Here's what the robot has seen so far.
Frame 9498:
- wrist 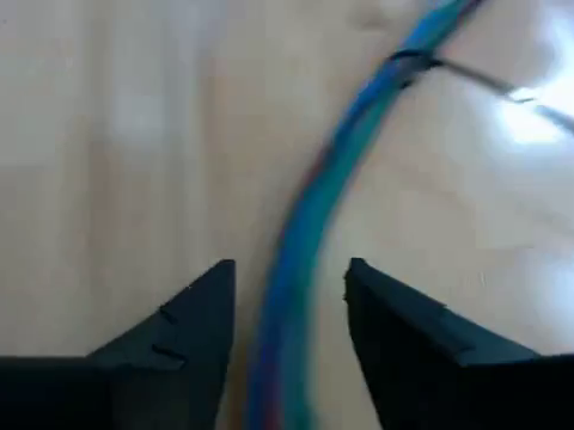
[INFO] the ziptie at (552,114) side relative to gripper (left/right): Right
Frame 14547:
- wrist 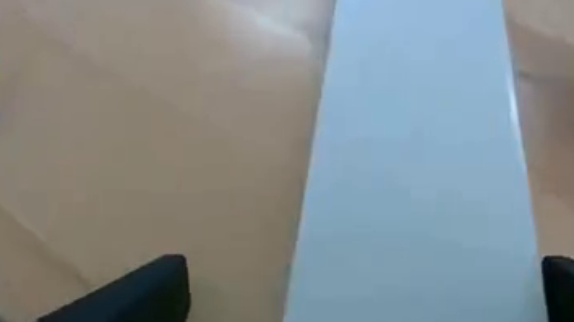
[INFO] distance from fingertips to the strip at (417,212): 1.7 centimeters
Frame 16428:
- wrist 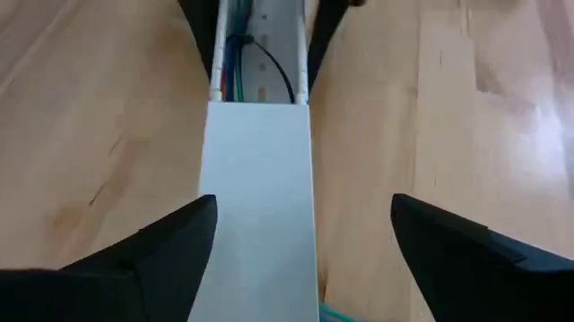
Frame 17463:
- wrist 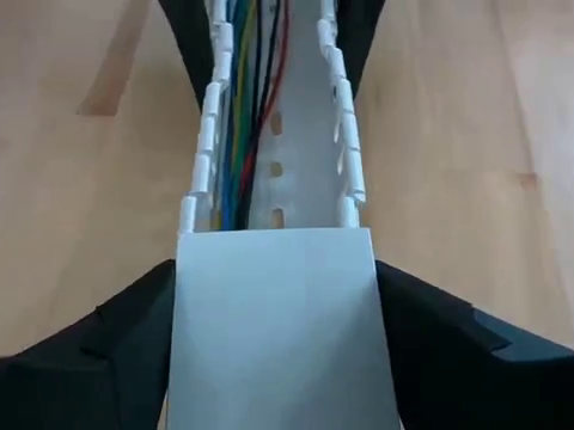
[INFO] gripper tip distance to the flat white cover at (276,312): 1.7 centimeters
